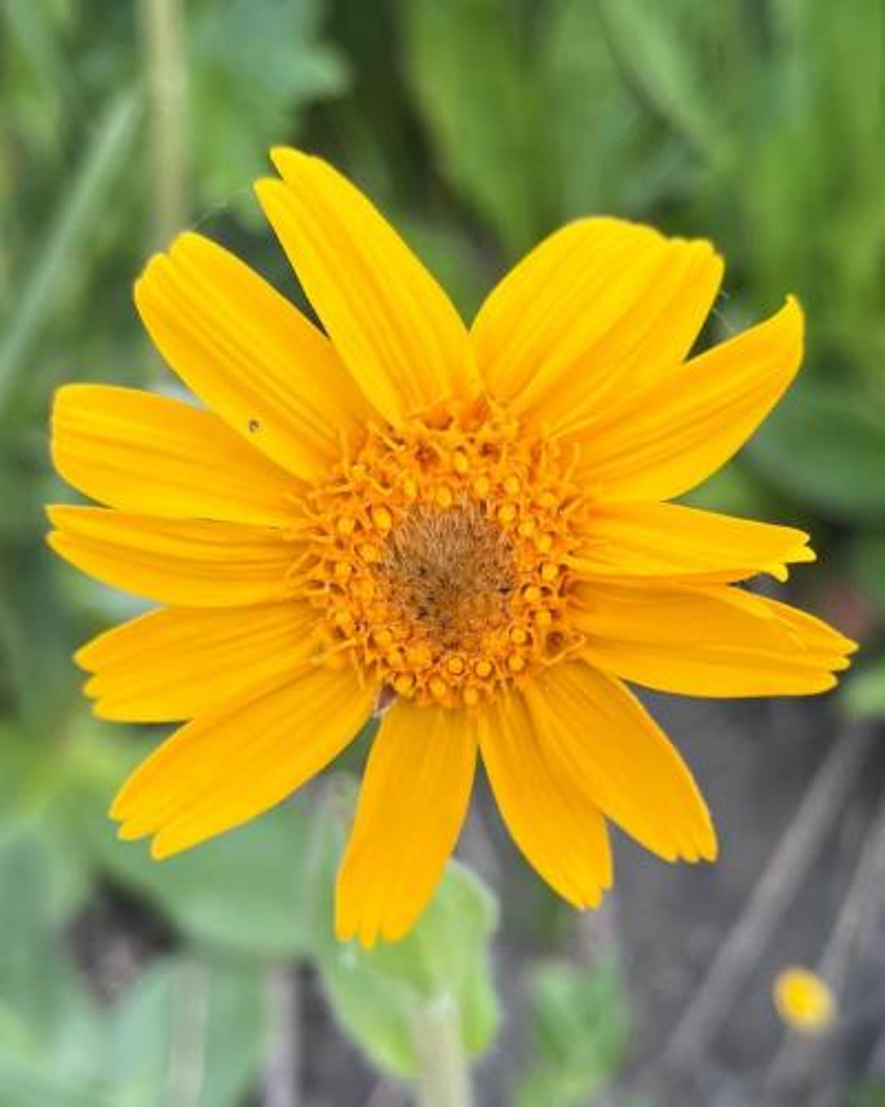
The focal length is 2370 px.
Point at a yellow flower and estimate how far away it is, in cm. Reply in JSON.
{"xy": [430, 541], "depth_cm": 19.5}
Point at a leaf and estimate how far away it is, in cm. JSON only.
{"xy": [419, 977], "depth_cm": 20.6}
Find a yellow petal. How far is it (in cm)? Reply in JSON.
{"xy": [706, 640], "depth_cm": 18.8}
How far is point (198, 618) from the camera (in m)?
0.20
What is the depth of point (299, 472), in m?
0.19
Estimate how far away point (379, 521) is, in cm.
19.4
